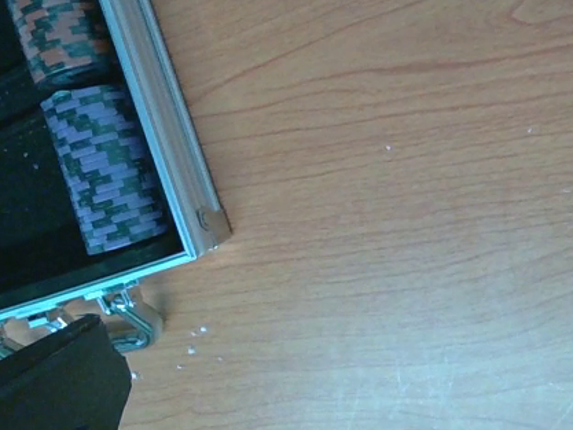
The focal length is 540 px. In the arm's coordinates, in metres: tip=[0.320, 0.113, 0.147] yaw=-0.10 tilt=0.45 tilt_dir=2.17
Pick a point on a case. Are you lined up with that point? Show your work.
Case: pixel (6, 256)
Going straight down, the gripper lands at: (471, 203)
Offset right in the picture ≈ -0.247 m
Offset up in the picture ≈ -0.043 m
Picture right, in the arm's axes = (cos(yaw), sin(yaw)) = (cos(-0.10), sin(-0.10)) = (0.995, -0.100)
Picture up, in the arm's axes = (-sin(yaw), cos(yaw)) = (0.100, 0.995)
Move = offset right × picture right + offset up × picture up = -0.247 × (0.995, -0.100) + (-0.043) × (0.100, 0.995) = (-0.250, -0.018) m
Goal = tip + move = (0.320, 0.113) + (-0.250, -0.018) = (0.070, 0.095) m
Distance to move = √((-0.250)² + (-0.018)²) = 0.251 m
Lined up (within 0.02 m)? 0.251 ≥ 0.02, so no
